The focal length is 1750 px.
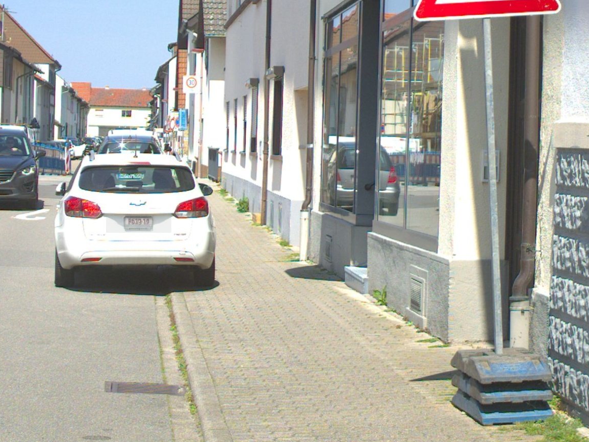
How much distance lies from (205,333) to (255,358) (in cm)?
195

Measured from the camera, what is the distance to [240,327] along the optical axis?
15.4m

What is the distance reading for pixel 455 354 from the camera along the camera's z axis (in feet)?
42.7

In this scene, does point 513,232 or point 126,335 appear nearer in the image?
point 513,232

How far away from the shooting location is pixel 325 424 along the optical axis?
10.0m

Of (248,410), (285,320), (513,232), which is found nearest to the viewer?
(248,410)

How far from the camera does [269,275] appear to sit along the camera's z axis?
70.3ft

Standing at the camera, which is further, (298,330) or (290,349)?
(298,330)

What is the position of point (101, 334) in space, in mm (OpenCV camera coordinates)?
(-1657, 962, 14962)

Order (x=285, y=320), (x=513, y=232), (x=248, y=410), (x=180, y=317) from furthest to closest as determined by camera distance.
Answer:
(x=180, y=317) > (x=285, y=320) > (x=513, y=232) > (x=248, y=410)

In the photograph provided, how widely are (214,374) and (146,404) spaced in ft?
4.56

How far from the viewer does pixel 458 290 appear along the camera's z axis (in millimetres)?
13666

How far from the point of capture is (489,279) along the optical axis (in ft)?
43.8

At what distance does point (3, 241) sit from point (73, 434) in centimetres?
1711

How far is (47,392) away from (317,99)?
16414 mm

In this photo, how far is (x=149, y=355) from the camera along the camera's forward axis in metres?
13.5

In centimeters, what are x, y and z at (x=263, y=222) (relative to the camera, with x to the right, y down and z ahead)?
(-60, 3, 3342)

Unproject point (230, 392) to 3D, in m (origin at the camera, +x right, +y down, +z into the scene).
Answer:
(-0.41, 1.10, 11.27)

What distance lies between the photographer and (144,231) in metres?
18.7

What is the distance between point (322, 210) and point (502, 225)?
555 inches

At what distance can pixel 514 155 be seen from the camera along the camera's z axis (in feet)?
43.7

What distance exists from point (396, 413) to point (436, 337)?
3962 millimetres

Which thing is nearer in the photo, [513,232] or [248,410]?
[248,410]
